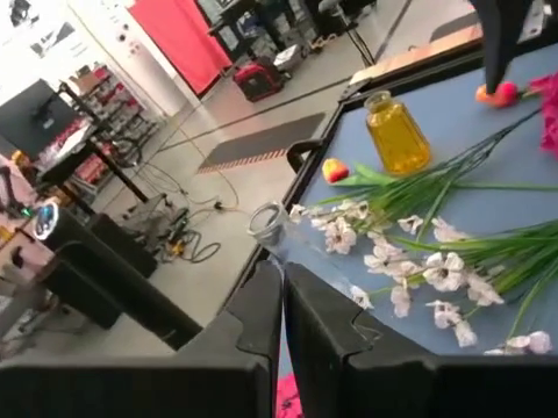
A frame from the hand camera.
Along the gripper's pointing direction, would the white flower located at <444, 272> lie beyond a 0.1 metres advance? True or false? True
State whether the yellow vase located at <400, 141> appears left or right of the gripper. Right
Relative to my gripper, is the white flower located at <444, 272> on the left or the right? Right
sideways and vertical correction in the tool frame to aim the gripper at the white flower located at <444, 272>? Right: 0.165 metres, down: 0.109 metres
